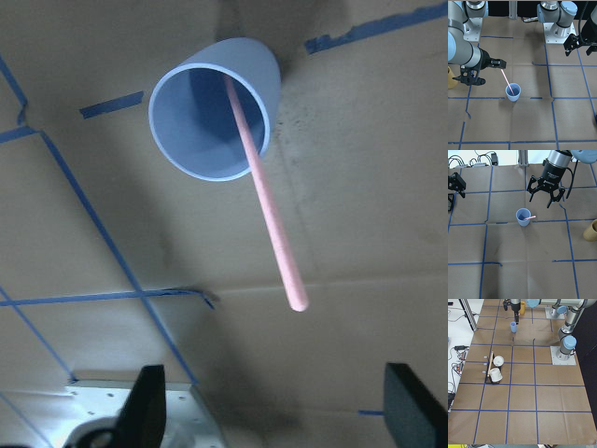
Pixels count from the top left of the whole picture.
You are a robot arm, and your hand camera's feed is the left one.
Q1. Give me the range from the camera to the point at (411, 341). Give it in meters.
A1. 0.475 meters

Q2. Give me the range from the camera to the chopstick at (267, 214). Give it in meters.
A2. 0.243 meters

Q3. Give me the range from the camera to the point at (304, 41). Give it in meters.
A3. 0.324 meters

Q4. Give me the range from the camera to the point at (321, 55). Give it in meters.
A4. 0.327 meters

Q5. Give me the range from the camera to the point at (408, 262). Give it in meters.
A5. 0.415 meters

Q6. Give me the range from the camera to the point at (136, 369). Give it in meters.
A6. 0.670 meters

